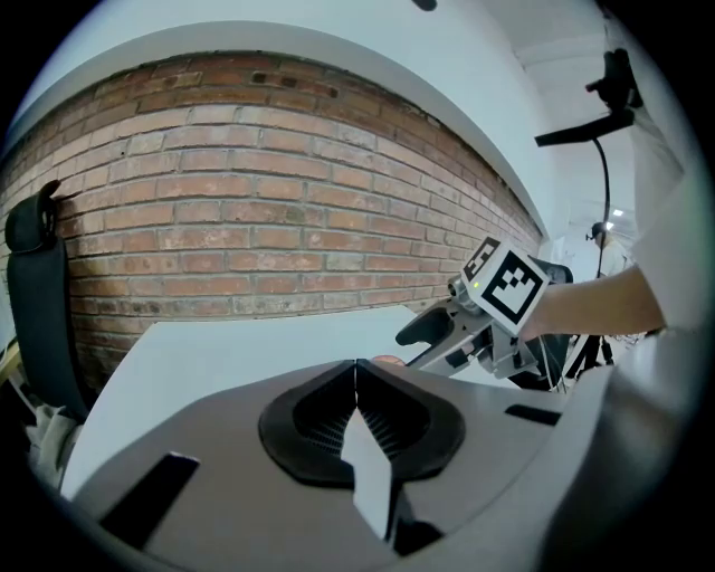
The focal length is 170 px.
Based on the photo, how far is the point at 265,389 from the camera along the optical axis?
0.073 metres

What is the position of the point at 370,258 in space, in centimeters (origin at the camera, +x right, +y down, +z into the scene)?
(4.6, -7.4, 50.6)

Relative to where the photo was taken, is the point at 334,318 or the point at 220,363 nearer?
the point at 220,363

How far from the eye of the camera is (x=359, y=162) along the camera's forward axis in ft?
1.295

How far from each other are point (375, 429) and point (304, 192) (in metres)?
0.440

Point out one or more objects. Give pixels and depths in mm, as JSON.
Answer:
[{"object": "brick wall", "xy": [279, 223], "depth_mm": 370}]

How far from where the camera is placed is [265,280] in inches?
15.69

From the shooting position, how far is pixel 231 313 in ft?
1.253

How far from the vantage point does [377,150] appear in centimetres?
40.1

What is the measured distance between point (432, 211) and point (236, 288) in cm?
66.4

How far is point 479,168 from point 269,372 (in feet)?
3.545

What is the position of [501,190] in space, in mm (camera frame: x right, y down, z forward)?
(858, -545, 735)

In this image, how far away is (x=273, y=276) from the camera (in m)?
0.404

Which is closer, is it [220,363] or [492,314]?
[492,314]

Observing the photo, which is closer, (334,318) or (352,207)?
(352,207)

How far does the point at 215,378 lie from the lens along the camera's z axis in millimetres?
224

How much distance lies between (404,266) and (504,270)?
46.3 centimetres

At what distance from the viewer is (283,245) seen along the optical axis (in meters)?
0.391
